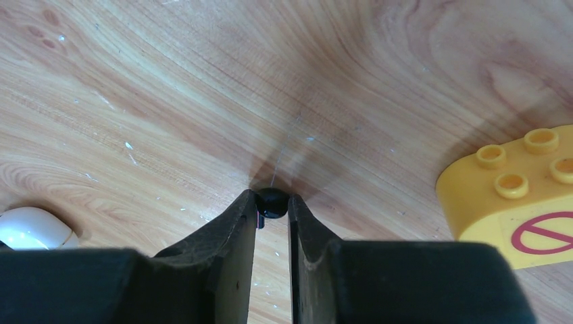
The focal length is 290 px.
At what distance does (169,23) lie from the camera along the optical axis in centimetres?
10.2

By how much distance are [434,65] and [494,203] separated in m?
0.05

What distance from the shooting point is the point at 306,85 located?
11.1 centimetres

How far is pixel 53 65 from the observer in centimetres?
11.8

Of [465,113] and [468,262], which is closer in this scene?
[468,262]

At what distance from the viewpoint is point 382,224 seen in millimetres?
155

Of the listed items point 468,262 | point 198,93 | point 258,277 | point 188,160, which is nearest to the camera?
point 468,262

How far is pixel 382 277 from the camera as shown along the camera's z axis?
31 millimetres

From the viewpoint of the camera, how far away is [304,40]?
10.0cm

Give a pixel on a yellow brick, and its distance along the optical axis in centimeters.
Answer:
[520,189], 9.5 centimeters

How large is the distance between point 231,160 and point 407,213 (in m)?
0.09

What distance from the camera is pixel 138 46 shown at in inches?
4.28

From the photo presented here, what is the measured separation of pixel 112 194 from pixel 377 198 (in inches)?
5.83

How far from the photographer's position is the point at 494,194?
10.2 centimetres

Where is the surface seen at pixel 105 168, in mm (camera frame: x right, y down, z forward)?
(-95, 4, 154)

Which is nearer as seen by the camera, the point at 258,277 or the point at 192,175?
the point at 258,277

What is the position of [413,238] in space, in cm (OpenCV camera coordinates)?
(7.2, 4.3, 16.0)

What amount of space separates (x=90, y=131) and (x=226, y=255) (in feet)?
0.37
